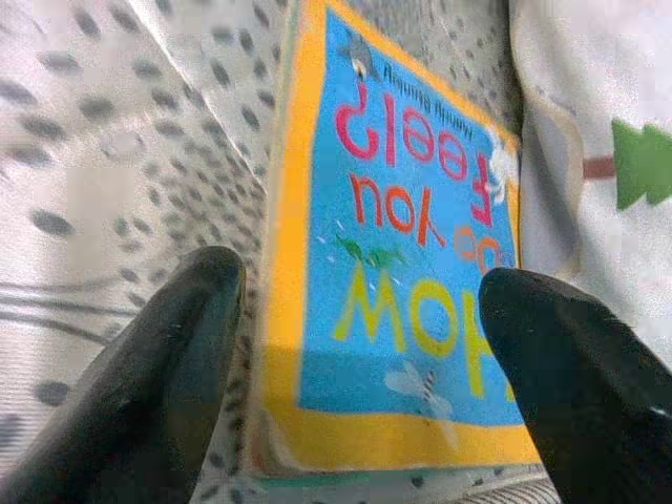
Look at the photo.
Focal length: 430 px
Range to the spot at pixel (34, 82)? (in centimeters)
It's 10.5 centimetres away.
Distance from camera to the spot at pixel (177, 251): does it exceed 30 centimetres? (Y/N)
N
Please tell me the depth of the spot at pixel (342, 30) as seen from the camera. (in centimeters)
Estimated at 17.2 centimetres.
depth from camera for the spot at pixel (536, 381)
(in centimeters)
Somewhere near 8.1 centimetres.
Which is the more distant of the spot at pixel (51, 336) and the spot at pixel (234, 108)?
The spot at pixel (234, 108) lies farther out.
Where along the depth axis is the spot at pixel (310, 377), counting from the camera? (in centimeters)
Somewhere near 12.2 centimetres.
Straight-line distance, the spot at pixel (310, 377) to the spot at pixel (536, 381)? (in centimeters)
Just about 6.2 centimetres.
